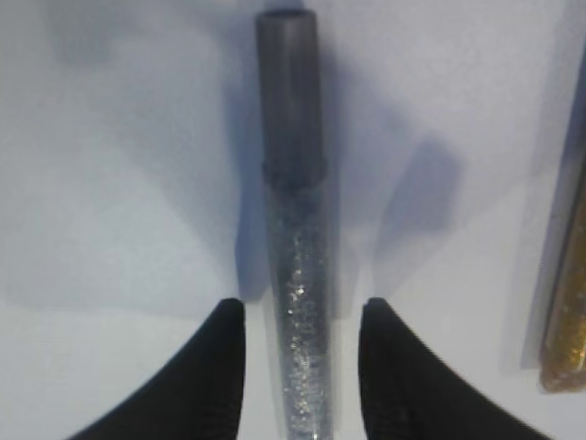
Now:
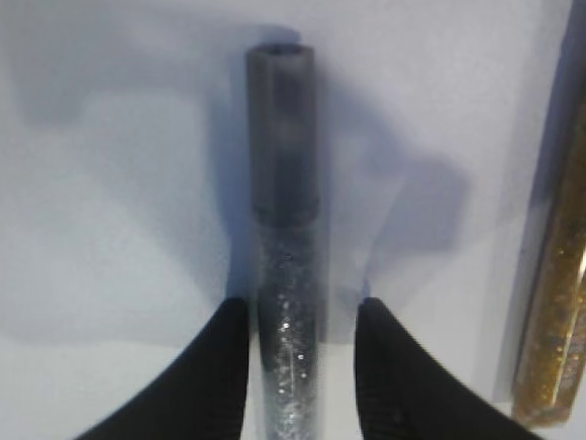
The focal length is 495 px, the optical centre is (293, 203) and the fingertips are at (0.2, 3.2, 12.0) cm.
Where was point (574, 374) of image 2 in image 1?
out of view
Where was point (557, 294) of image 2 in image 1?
out of view
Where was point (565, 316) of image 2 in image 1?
out of view
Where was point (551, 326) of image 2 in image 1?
[580, 288]
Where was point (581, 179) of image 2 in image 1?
out of view
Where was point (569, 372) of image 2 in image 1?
out of view
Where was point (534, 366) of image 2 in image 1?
[563, 329]
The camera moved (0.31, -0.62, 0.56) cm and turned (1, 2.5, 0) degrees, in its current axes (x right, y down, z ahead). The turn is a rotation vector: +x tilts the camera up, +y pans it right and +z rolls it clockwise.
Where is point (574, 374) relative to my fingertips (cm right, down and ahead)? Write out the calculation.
In image 1: out of view, so can't triangulate
Depth ≈ 12.5 cm
Right of the camera = (x − centre x) × depth / focal length = (574 − 293) × 12.5 / 495 = 7.1 cm
Down from the camera = (y − centre y) × depth / focal length = (374 − 203) × 12.5 / 495 = 4.3 cm
From the fingertips = (right, down, depth) − fingertips = (7.1, 4.3, 12.5) − (0.2, 3.2, 12.0) = (6.9, 1.1, 0.5) cm
Between the fingers? no
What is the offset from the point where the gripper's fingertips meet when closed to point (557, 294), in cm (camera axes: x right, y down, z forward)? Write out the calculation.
In image 1: out of view, so can't triangulate
Depth ≈ 11.5 cm
Right of the camera = (x − centre x) × depth / focal length = (557 − 293) × 11.5 / 495 = 6.1 cm
Down from the camera = (y − centre y) × depth / focal length = (294 − 203) × 11.5 / 495 = 2.1 cm
From the fingertips = (right, down, depth) − fingertips = (6.1, 2.1, 11.5) − (0.2, 3.2, 12.0) = (5.9, -1.1, -0.5) cm
Between the fingers? no
